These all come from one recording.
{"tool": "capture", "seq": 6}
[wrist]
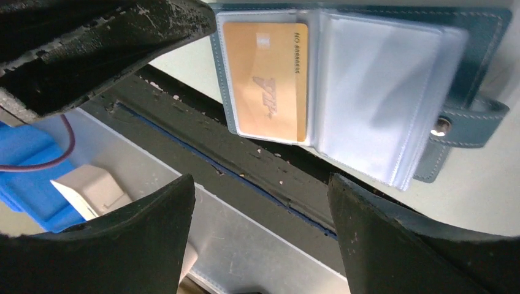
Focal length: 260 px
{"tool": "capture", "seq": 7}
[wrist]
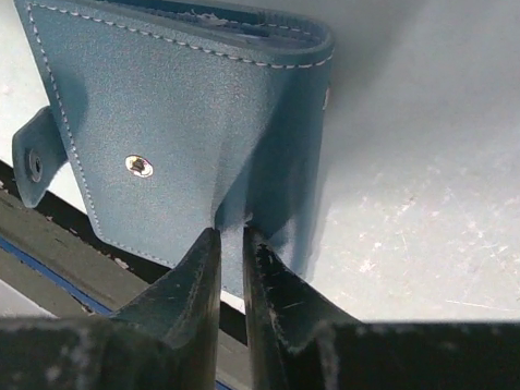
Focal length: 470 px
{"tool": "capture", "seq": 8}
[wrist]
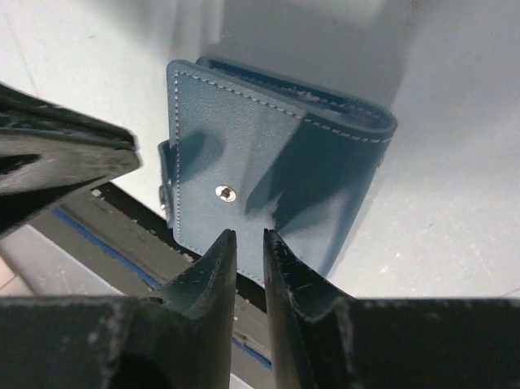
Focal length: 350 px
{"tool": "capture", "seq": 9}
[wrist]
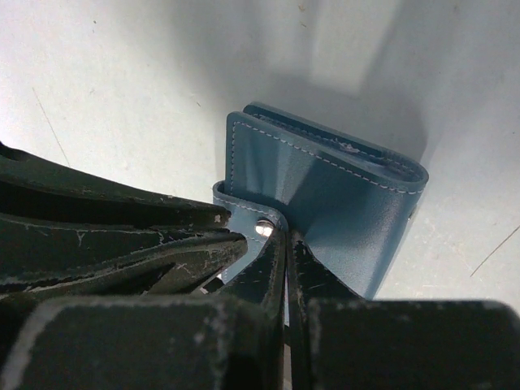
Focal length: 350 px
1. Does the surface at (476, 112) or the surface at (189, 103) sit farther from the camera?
The surface at (189, 103)
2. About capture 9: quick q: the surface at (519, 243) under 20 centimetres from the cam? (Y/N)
Y
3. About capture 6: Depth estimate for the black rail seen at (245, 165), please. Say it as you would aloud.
Twenty-six centimetres
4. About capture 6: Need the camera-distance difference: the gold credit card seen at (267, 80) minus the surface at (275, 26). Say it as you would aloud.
Two centimetres
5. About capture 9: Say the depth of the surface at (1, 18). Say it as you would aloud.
Twenty centimetres
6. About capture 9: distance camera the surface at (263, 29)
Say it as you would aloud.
Twelve centimetres
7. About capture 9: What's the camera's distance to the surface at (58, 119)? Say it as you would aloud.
Twenty-three centimetres
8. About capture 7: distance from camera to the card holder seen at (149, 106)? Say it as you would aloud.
Eleven centimetres
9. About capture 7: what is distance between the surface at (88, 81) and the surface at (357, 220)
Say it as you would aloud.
Eight centimetres
